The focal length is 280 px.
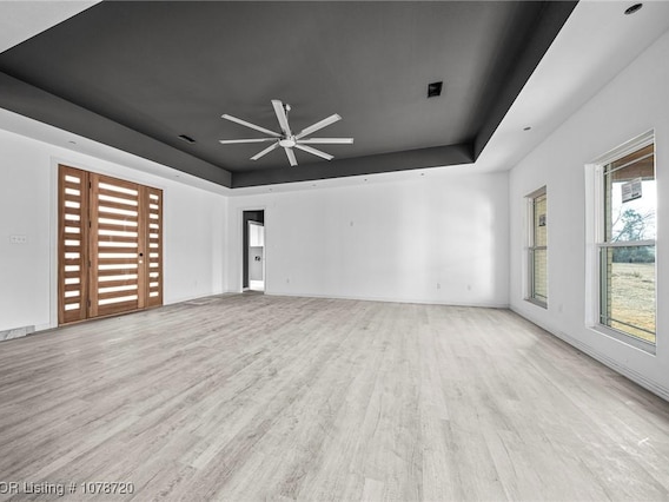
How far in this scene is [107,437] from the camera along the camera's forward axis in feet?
5.22

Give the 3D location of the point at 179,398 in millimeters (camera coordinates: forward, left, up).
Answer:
(2047, 1153, -1096)

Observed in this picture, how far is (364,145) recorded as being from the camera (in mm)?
5076

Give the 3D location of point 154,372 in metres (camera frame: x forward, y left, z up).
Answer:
(2.48, 1.62, -1.10)

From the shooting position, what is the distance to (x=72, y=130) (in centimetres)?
352

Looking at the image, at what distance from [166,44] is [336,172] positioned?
3.75 meters

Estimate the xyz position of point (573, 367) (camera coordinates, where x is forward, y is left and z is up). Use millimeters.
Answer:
(2707, -2242, -1095)

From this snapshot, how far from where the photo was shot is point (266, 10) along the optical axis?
2.14 metres

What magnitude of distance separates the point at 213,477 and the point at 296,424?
0.55 metres

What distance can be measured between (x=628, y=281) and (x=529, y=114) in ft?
6.50

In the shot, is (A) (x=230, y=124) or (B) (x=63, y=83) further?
(A) (x=230, y=124)

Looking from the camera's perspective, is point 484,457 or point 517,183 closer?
point 484,457

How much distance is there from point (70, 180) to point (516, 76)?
610cm

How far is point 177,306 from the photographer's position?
5.68 meters

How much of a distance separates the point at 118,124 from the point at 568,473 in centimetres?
593

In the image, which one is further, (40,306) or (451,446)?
(40,306)

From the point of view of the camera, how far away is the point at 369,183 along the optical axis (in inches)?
253

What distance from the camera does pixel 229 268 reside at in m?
7.75

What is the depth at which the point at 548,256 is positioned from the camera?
3926mm

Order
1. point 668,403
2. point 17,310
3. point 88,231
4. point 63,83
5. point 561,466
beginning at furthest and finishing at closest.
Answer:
point 88,231
point 17,310
point 63,83
point 668,403
point 561,466

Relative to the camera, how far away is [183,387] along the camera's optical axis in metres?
2.23

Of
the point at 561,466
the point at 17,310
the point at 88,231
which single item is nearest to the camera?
the point at 561,466

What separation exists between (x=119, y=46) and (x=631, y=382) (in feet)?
17.4
